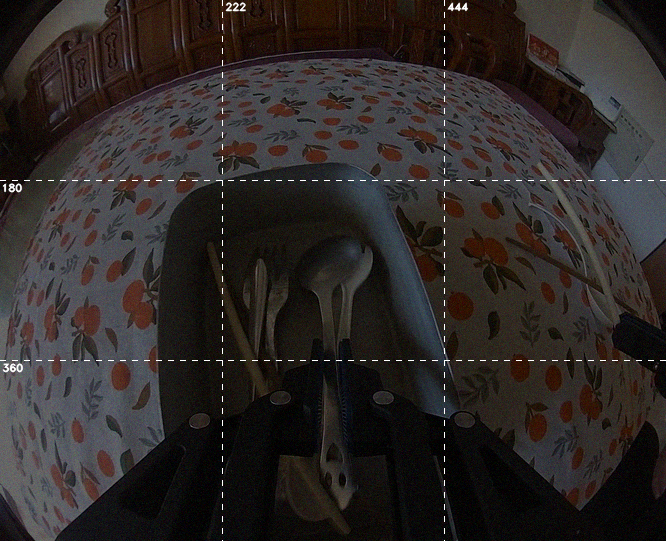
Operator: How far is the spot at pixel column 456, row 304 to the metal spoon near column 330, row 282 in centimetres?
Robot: 9.0 centimetres
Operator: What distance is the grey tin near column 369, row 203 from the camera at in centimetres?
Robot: 15.7 centimetres
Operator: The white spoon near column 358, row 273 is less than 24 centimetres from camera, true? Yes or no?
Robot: Yes
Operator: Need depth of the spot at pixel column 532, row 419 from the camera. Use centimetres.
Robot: 12.2 centimetres
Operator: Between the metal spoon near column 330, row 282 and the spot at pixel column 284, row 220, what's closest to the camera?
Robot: The metal spoon near column 330, row 282
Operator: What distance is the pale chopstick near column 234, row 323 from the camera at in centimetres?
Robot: 13.5 centimetres
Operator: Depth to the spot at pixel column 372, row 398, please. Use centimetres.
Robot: 7.8 centimetres
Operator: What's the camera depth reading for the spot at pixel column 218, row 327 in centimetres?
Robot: 15.1 centimetres
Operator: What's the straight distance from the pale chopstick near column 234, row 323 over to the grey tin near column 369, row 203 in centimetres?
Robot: 10.7 centimetres
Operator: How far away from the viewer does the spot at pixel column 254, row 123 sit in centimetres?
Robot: 27.1 centimetres
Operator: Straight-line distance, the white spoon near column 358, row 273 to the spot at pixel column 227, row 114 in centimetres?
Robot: 30.2 centimetres
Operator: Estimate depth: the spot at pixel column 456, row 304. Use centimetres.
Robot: 16.5 centimetres
